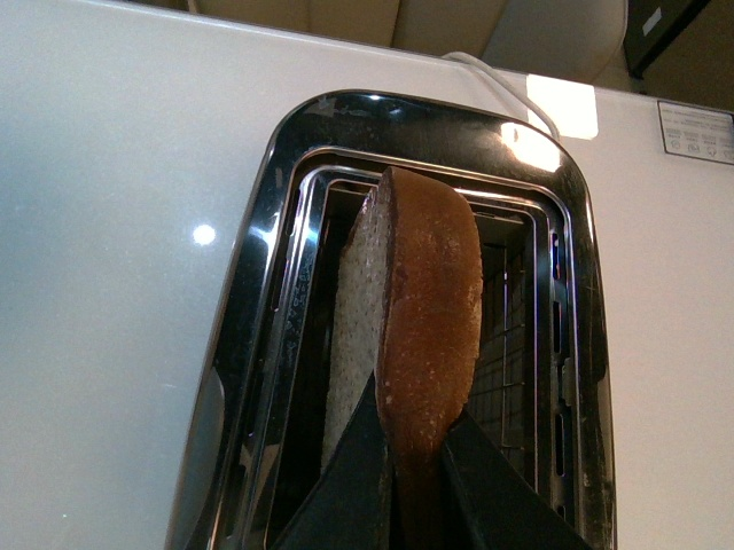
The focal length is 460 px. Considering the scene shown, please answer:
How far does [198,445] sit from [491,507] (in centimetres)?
11.9

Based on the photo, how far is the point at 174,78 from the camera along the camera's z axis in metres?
0.431

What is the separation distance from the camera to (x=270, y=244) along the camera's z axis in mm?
180

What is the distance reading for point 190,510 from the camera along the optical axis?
5.72 inches

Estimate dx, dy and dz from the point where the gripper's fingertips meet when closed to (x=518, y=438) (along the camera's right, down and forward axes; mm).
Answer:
(51, 39, 77)

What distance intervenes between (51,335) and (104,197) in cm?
11.9

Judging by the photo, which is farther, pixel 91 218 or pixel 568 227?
pixel 91 218

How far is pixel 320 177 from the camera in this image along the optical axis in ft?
0.631

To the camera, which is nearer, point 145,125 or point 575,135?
point 145,125

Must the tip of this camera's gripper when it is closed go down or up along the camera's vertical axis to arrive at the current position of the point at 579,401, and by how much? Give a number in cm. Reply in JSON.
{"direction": "down", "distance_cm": 2.3}

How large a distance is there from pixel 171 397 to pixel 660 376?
0.401m

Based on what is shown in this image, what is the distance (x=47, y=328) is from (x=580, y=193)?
14.51 inches

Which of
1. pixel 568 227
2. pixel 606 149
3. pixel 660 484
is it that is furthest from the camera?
pixel 606 149

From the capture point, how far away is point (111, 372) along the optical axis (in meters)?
0.333

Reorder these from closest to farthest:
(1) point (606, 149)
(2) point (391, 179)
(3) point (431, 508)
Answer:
(3) point (431, 508) → (2) point (391, 179) → (1) point (606, 149)

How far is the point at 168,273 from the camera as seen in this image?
0.364 metres

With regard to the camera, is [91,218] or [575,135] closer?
[91,218]

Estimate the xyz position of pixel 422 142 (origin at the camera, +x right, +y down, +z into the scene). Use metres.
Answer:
(0.024, -0.061, 0.201)

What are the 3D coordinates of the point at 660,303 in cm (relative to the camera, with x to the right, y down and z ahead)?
(27.0, 2.1, 41.7)

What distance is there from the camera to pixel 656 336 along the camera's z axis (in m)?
0.405

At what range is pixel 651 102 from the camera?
0.503 metres

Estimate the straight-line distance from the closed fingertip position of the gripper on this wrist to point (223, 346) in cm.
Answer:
8.9

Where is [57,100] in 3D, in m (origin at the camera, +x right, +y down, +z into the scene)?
(-0.277, -0.162, 0.406)

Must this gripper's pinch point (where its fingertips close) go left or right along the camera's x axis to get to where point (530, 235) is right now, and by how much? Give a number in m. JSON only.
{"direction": "right", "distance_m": 0.064}

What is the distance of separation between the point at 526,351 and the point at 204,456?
0.128 m

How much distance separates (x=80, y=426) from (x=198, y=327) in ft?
0.341

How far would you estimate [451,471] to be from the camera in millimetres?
69
